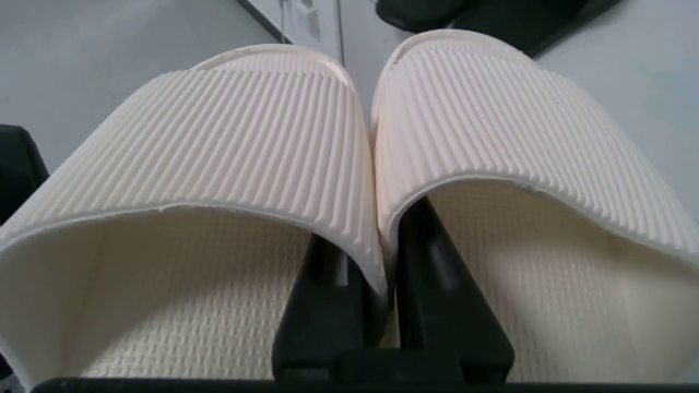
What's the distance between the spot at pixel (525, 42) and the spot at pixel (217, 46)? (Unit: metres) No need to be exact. I'd say 1.32 m.
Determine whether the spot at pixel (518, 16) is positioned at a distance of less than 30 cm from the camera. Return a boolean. false
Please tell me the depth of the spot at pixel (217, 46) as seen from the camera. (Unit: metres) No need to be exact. 1.40 m, roughly.
